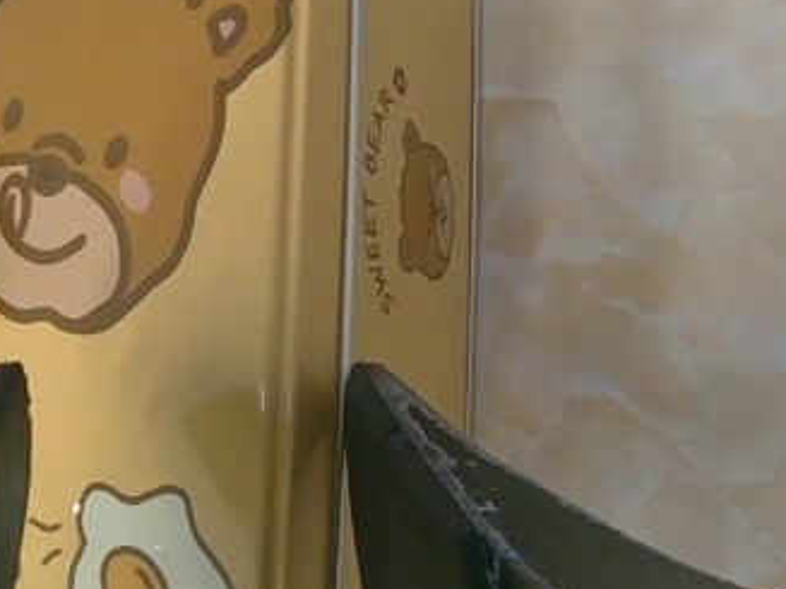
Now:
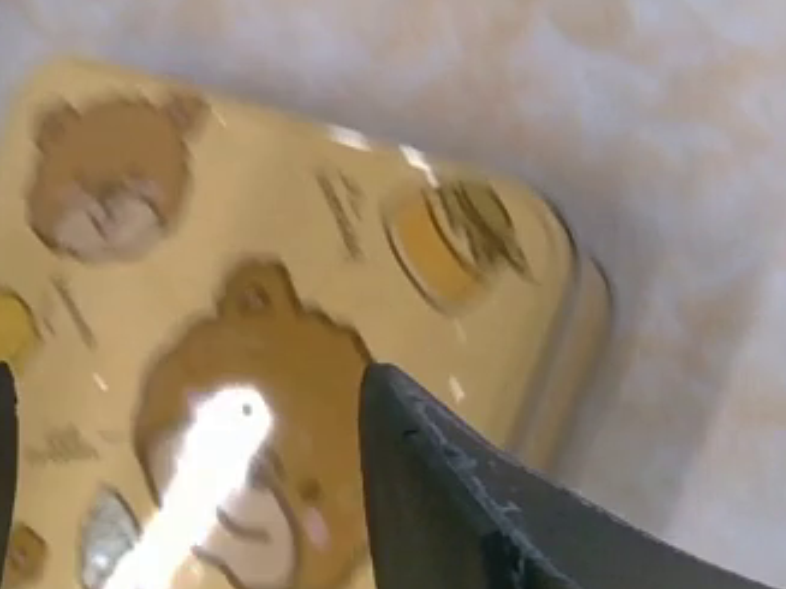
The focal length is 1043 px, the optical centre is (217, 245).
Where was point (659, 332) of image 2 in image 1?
out of view
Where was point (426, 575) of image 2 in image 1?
on the gripper
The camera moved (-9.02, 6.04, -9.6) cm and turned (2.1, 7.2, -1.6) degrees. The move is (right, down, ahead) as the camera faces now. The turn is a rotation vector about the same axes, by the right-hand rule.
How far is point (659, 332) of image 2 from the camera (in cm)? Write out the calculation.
Match in image 1: out of view, so can't triangulate
Depth by eye ≈ 27.6 cm
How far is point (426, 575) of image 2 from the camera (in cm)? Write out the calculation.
Match in image 1: it moves with the camera, so can't triangulate
Depth by eye ≈ 10.5 cm
